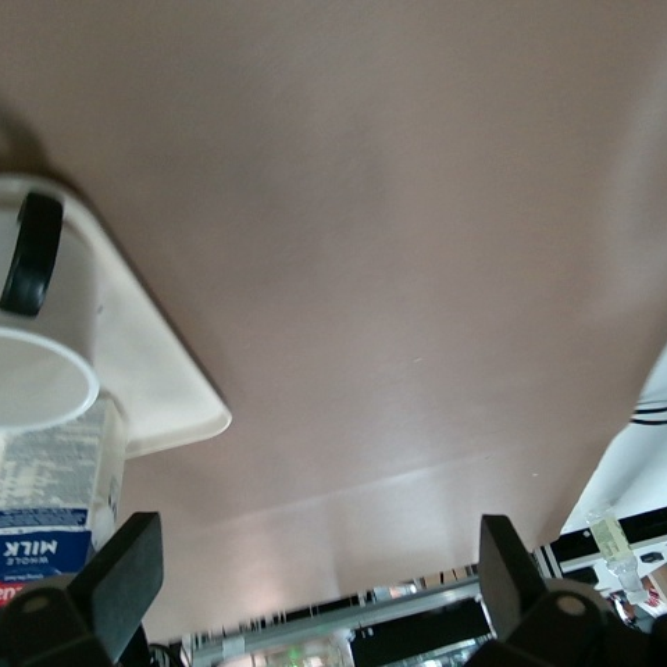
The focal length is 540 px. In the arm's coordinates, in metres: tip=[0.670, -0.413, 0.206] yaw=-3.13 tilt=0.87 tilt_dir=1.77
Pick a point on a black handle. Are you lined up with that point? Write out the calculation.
Black handle: at (39, 218)
Going straight down, the gripper lands at: (244, 146)
Error right in the image ≈ -0.100 m
Error up in the image ≈ 0.002 m
Image right, in the arm's axes = (cos(yaw), sin(yaw)) = (cos(-3.13), sin(-3.13)) = (-1.000, -0.012)
Image up, in the arm's axes = (-sin(yaw), cos(yaw)) = (0.012, -1.000)
Move = error right × image right + error up × image up = -0.100 × (-1.000, -0.012) + 0.002 × (0.012, -1.000) = (0.100, -0.001) m
Goal = tip + move = (0.670, -0.413) + (0.100, -0.001) = (0.770, -0.414) m
Distance to move = √(0.100² + (-0.001)²) = 0.100 m
Lined up (within 0.02 m)? 0.100 ≥ 0.02, so no
